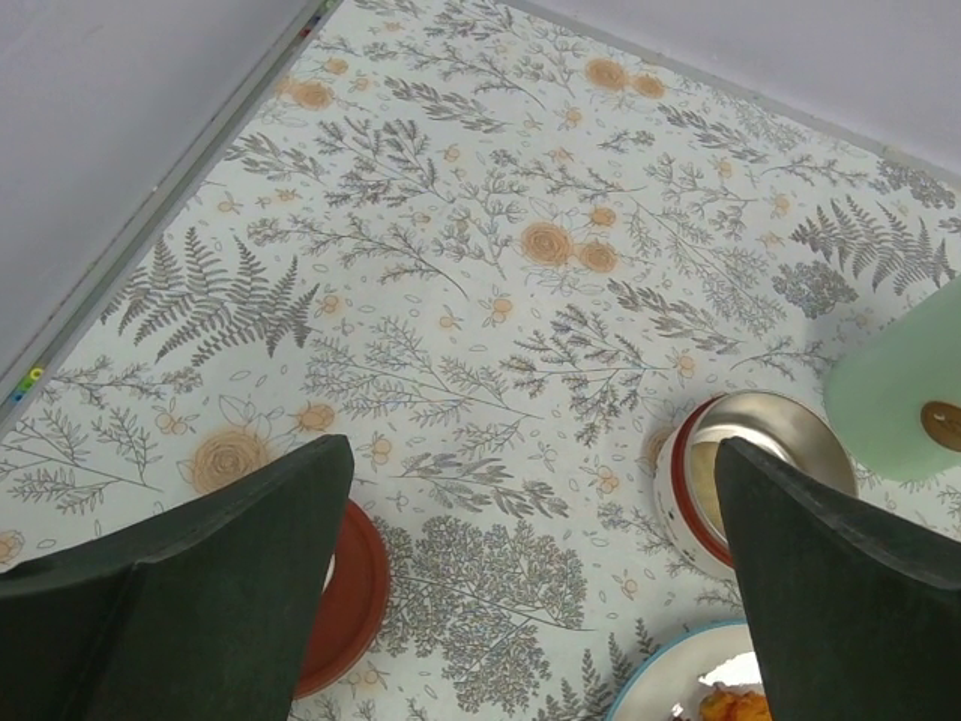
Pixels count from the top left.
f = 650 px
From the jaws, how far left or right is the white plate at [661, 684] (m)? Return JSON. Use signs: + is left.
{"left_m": -0.068}
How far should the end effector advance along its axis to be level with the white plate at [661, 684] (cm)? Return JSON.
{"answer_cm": 1.4}
